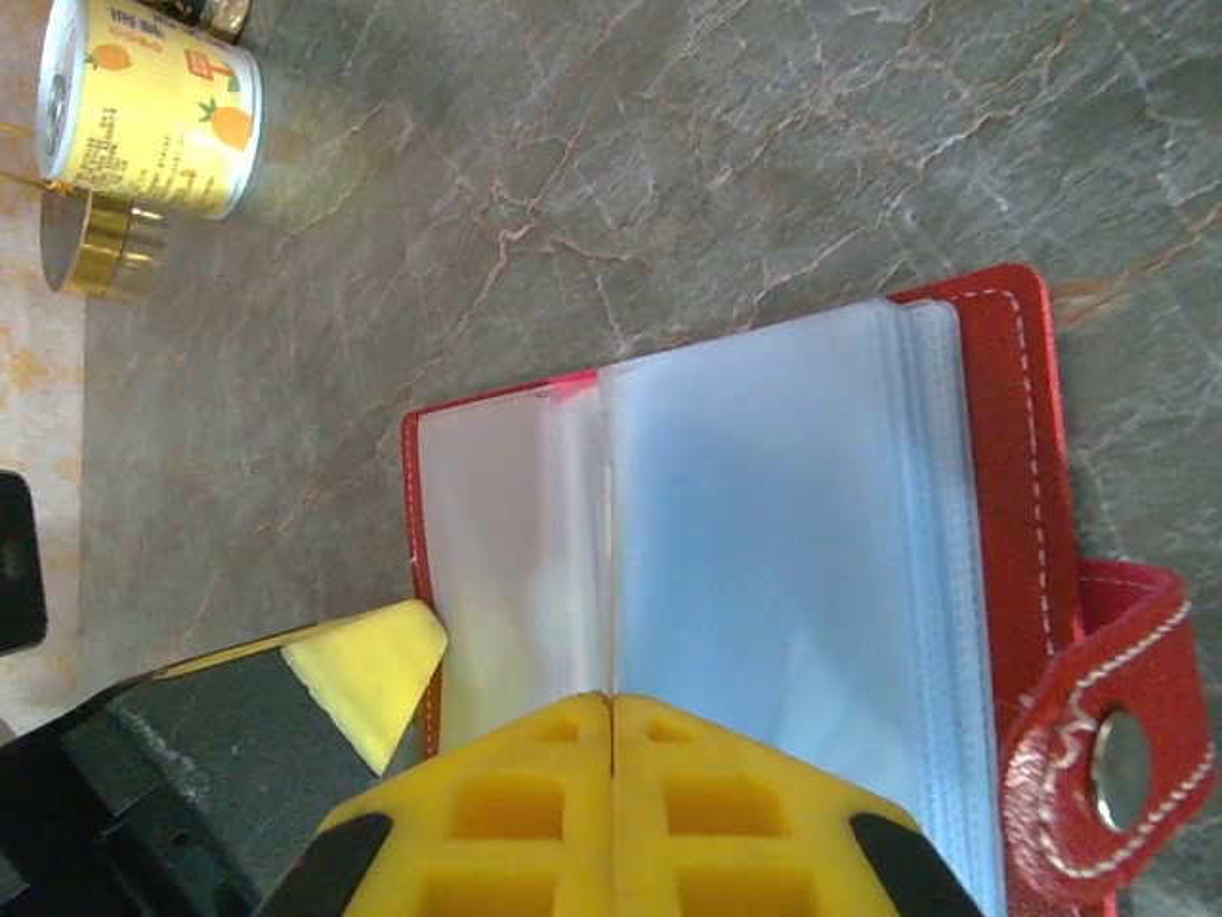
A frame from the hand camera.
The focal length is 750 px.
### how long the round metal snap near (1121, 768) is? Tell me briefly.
Somewhere around 15 millimeters.

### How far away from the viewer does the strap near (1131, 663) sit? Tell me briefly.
Roughly 91 millimeters from the viewpoint.

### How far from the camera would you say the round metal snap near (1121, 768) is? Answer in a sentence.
I'd estimate 91 millimeters.

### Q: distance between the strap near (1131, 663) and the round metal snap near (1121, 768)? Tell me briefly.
roughly 13 millimeters

